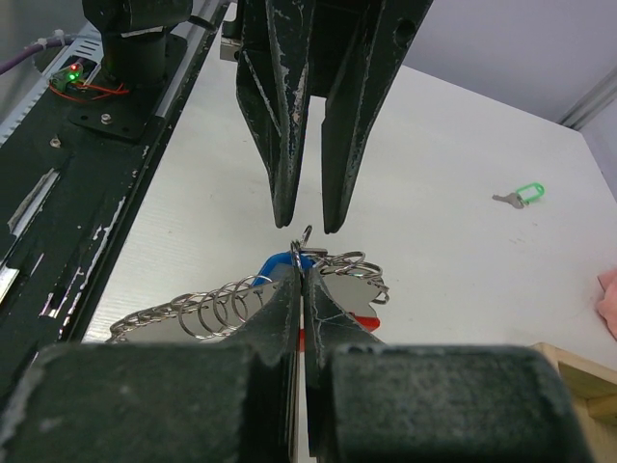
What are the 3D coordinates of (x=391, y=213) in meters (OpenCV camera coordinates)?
(0.099, -0.023, 0.446)

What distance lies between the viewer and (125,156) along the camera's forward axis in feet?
1.218

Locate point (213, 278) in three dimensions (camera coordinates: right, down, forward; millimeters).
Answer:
(-84, 40, 334)

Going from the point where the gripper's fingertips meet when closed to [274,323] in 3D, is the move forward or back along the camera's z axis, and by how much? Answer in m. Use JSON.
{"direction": "back", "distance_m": 0.059}

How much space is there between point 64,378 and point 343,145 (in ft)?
0.439

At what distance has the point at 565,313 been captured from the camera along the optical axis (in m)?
0.448

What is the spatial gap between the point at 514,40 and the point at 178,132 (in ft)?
1.979

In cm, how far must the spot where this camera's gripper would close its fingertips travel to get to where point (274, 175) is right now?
4.6

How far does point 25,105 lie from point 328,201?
36.8 cm

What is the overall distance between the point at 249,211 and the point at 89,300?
6.39 inches

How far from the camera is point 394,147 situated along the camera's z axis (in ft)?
1.697

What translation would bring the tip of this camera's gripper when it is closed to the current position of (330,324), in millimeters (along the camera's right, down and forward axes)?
(7, 5, -60)

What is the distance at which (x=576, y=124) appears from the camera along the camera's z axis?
2.471 ft

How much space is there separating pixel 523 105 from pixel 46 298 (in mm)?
849

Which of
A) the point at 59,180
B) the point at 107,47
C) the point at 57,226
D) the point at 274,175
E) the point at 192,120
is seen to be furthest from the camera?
the point at 192,120

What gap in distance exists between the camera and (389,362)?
0.033 m

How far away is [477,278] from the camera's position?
433mm

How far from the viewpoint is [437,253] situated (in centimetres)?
43.5

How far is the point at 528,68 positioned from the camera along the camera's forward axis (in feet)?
2.272

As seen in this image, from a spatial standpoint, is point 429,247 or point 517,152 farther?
point 517,152

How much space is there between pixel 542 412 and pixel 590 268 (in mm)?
604

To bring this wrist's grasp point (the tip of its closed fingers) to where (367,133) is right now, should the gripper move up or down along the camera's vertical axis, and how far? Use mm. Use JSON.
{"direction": "up", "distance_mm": 56}

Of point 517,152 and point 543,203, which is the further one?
point 517,152

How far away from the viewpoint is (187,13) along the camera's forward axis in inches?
14.32

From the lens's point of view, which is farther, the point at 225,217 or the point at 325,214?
the point at 225,217

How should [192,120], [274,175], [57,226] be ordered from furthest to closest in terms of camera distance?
[192,120]
[57,226]
[274,175]

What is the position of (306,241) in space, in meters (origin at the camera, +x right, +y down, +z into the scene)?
(-0.002, 0.008, 0.357)
